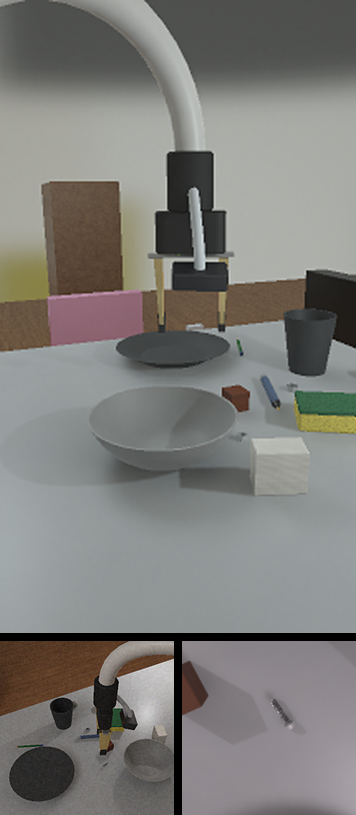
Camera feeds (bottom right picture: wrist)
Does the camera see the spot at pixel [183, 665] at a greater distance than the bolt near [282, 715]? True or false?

False.

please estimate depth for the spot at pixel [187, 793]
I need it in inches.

Roughly 8.6in.

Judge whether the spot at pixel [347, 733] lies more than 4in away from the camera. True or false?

True.

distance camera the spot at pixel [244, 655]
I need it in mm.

Roughly 177mm.

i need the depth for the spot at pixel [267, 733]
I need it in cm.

Roughly 20.1cm.

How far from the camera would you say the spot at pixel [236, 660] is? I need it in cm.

Roughly 17.8cm.

